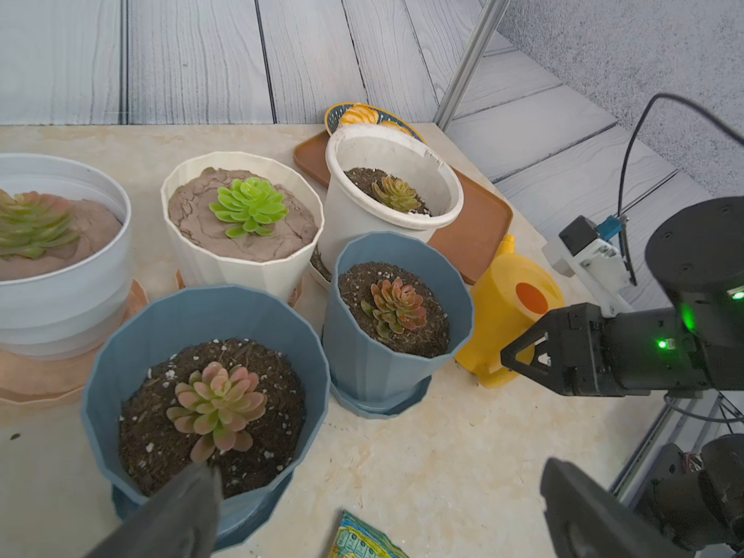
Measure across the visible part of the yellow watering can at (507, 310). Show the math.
True size: about 14.4 cm
Opposite edges: (467, 369), (539, 265)
Size in the image = sqrt((539 - 467)^2 + (369 - 265)^2) = 126 px
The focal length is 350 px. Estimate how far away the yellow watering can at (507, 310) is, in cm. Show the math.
Depth = focal length * true size / size in the image = 350 * 14.4 / 126 = 40.0 cm
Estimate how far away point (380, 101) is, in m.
0.754
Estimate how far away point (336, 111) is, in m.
0.659
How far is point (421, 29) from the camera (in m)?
0.685
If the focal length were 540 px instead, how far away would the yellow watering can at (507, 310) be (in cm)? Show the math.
Depth = focal length * true size / size in the image = 540 * 14.4 / 126 = 61.7 cm
